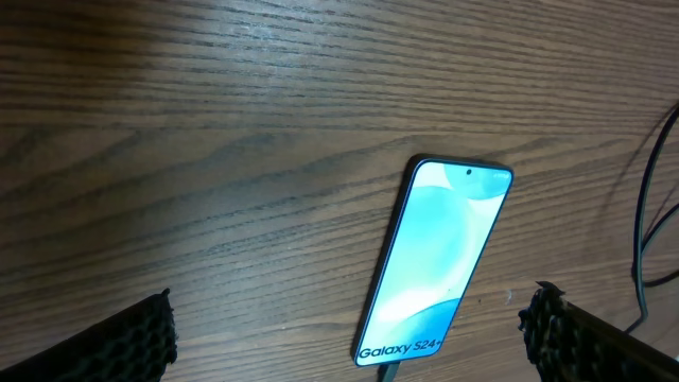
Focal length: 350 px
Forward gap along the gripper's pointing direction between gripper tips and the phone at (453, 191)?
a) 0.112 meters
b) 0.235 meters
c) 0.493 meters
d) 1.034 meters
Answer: a
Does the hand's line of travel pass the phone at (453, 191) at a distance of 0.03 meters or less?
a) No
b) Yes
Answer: a
